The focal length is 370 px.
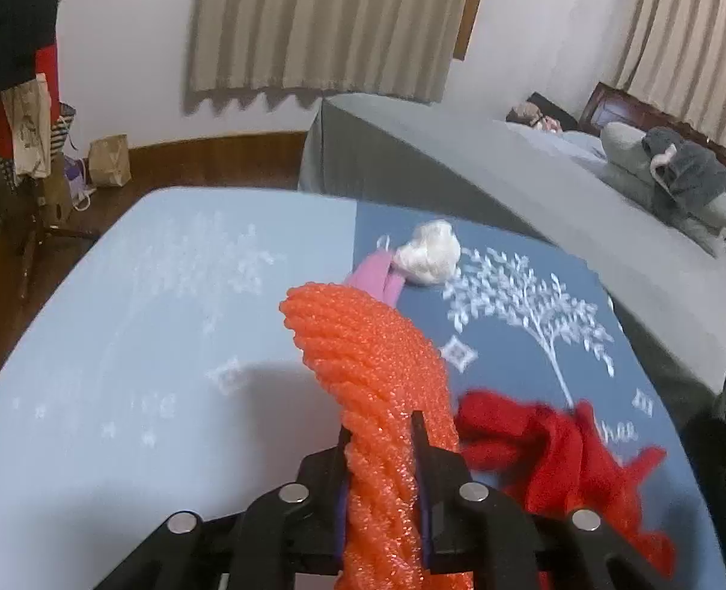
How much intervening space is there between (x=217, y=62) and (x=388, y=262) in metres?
1.817

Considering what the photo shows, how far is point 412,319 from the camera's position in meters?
0.293

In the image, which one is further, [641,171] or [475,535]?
[641,171]

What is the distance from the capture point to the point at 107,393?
0.613 feet

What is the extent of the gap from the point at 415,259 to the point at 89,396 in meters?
0.273

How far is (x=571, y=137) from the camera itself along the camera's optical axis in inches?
80.51

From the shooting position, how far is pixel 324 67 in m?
1.747

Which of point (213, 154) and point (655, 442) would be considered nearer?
point (655, 442)

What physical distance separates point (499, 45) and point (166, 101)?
7.308 feet

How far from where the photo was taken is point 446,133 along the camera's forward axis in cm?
114.5

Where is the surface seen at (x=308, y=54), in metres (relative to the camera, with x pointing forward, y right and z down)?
(1.671, -0.306, -1.307)

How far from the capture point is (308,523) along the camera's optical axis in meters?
0.067

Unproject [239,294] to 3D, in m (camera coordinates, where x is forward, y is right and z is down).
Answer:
(0.281, -0.098, -0.002)

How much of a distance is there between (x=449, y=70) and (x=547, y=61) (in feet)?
3.329

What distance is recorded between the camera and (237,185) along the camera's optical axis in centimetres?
174.7

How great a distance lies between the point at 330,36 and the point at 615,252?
5.851 ft

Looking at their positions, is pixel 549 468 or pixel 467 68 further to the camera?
pixel 467 68

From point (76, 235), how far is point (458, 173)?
1.376 metres

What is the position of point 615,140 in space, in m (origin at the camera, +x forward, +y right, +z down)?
(1.300, 1.140, -0.749)

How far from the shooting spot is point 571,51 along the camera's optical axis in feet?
7.157

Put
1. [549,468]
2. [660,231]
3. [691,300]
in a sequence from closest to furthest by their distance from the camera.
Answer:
[549,468], [691,300], [660,231]

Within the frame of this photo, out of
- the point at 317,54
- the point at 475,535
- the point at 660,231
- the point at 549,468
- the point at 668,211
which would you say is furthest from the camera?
the point at 317,54

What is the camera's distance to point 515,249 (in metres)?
0.430
